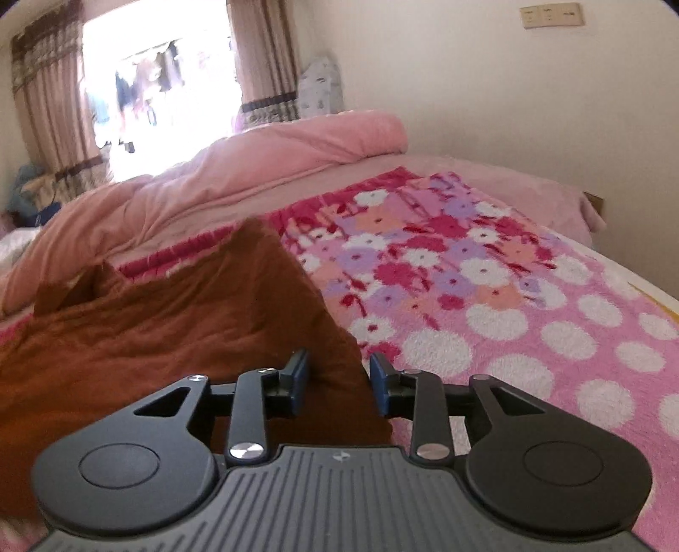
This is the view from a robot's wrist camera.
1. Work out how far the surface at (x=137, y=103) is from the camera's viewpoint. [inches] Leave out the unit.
85.8
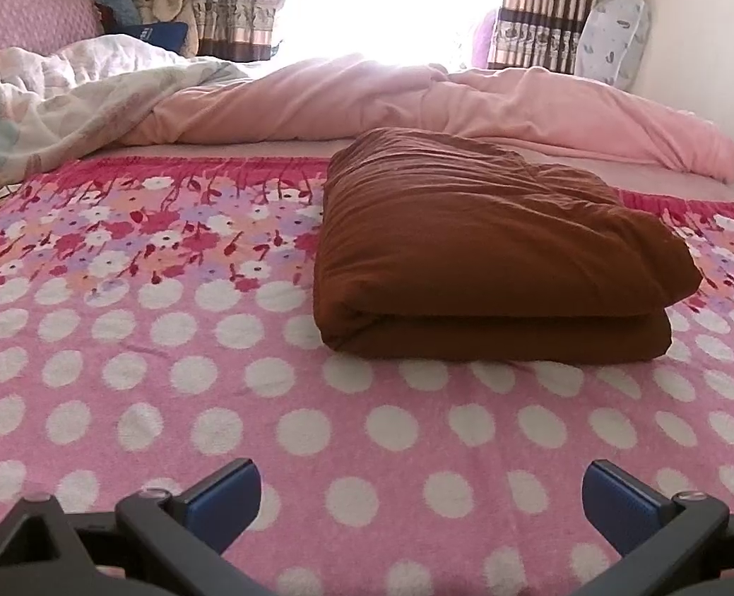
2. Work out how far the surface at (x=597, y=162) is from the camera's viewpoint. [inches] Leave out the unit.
40.4
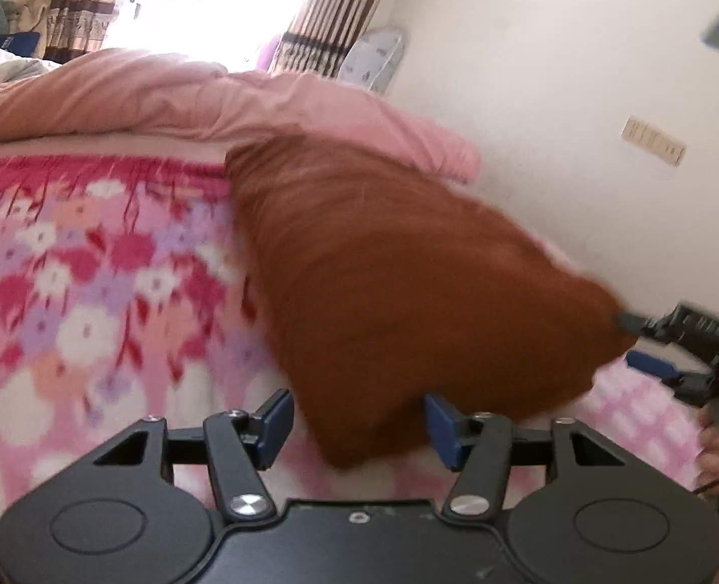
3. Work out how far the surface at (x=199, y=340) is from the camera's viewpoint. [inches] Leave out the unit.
9.2
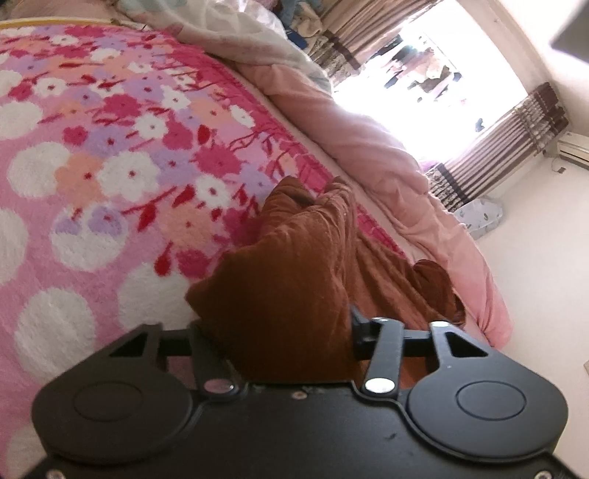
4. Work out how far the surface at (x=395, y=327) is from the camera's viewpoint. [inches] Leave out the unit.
3.7
